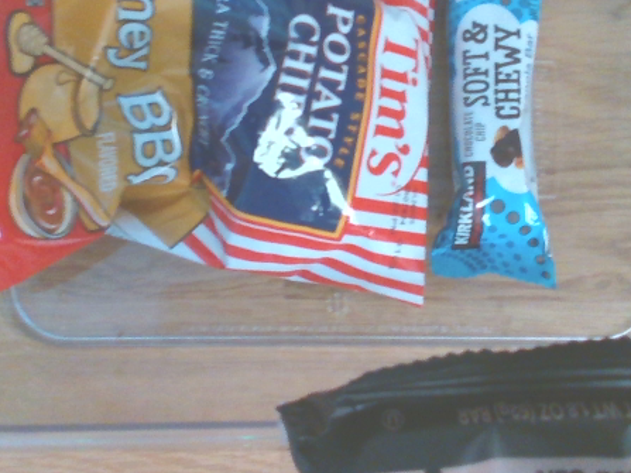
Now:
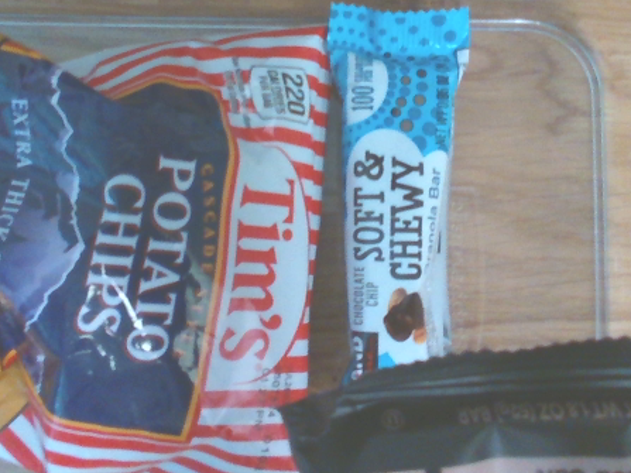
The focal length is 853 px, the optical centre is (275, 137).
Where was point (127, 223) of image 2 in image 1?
[306, 53]
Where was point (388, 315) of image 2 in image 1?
[494, 147]
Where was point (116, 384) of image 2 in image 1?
[290, 185]
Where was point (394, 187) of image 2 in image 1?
[497, 48]
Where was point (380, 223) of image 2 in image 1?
[486, 76]
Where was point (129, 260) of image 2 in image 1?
[306, 83]
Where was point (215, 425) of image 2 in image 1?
[361, 226]
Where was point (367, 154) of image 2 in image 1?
[474, 24]
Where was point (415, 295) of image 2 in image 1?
[516, 131]
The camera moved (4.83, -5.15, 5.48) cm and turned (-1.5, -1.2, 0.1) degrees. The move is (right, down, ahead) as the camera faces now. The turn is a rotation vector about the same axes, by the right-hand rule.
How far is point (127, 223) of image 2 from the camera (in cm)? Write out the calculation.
Same point in image 1: (306, 53)
Lens distortion: small
With the camera's turn undone = (306, 53) rotated by (1.5, 1.2, -0.1) degrees = (324, 30)
Parallax in x = 324 - 127 = 197 px
Pixels from centre = 324 - 275 = 49 px
Depth = (focal length · move right - pixels from centre · move ahead) / parallax = (853 · 4.83 - 49 · 5.48) / 197 = (4119.99 - 268.52) / 197 = 3851.47 / 197 = 19.6 cm
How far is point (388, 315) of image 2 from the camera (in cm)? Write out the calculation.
Same point in image 1: (494, 147)
Lens distortion: small
With the camera's turn undone = (494, 147) rotated by (1.5, 1.2, -0.1) degrees = (513, 124)
Parallax in y = 124 - 315 = -191 px
Pixels from centre = 124 - 137 = -13 px
Depth = (focal length · move down - pixels from centre · move ahead) / parallax = (853 · (-5.15) - (-13) · 5.48) / (-191) = (-4392.95 - (-71.24)) / (-191) = -4321.71 / (-191) = 22.6 cm
